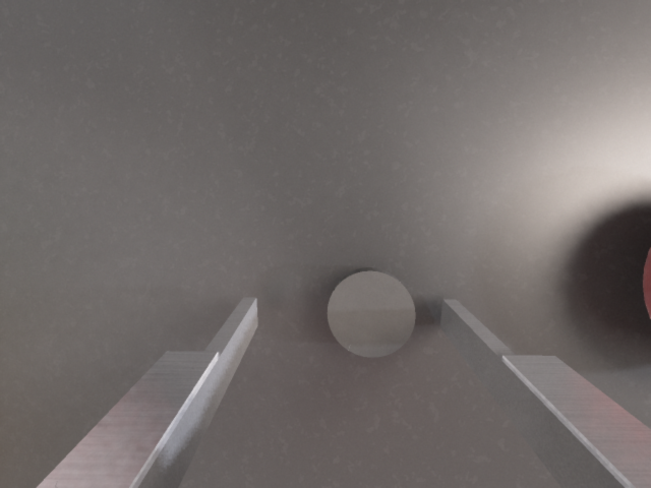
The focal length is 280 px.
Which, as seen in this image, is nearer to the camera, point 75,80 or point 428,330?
point 428,330

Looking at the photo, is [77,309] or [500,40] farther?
[77,309]

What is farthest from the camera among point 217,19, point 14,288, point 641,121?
point 14,288

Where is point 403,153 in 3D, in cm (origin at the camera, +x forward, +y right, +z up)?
(13.6, 3.8, 4.5)

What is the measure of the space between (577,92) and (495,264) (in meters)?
0.086

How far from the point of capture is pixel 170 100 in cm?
15.0

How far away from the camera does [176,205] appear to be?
0.152 meters

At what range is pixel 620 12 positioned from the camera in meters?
0.122

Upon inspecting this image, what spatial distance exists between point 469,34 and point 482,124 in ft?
0.141

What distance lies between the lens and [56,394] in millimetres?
165

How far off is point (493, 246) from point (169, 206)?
0.169 meters

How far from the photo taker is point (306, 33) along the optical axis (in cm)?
14.0

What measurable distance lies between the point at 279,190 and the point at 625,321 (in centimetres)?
17.3

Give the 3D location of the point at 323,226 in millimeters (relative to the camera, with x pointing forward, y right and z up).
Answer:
(142, -1, 9)

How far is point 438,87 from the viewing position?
0.133m

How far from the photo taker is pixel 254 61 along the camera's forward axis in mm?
144

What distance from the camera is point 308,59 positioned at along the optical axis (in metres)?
0.140

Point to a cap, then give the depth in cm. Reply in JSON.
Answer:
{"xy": [370, 312], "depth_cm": 12.5}
